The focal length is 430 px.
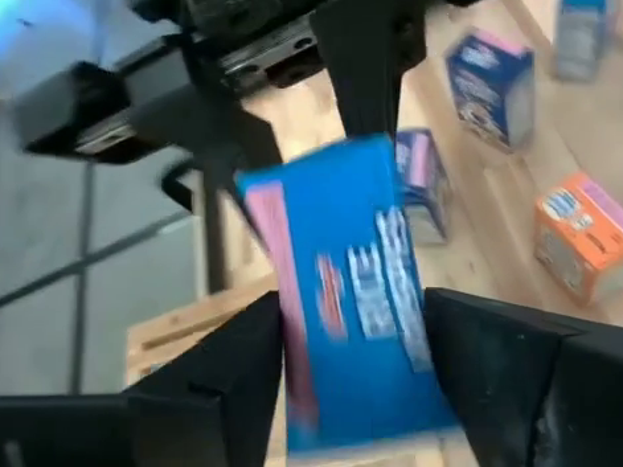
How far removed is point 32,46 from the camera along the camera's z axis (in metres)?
3.183

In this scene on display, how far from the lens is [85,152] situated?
0.533 feet

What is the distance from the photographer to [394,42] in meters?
0.128

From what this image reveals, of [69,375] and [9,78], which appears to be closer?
[69,375]

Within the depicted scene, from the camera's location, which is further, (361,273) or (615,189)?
(615,189)

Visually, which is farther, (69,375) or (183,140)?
(69,375)

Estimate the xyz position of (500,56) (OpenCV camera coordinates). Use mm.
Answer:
(173, -163, 390)

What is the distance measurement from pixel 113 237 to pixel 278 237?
2188 millimetres

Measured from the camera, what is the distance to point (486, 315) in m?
0.078

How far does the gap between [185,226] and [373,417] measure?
73.88 inches

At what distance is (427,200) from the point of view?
0.399m

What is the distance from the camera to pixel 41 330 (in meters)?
2.069

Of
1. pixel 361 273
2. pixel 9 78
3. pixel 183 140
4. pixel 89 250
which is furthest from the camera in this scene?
pixel 9 78

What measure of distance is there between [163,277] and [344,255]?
185.7 centimetres

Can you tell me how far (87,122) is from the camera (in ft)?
0.491

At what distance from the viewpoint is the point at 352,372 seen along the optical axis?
3.75 inches

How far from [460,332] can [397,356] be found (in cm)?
1.6

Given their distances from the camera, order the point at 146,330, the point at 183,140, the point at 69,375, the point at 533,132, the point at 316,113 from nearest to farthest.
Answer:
the point at 183,140 → the point at 146,330 → the point at 533,132 → the point at 316,113 → the point at 69,375

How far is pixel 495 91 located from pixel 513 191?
0.114 metres

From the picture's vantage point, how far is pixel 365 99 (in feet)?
0.428

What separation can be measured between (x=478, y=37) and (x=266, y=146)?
0.338 metres

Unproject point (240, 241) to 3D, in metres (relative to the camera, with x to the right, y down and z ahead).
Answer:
(-0.104, 0.012, 0.621)

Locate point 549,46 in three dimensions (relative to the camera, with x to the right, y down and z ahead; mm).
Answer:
(286, -224, 509)
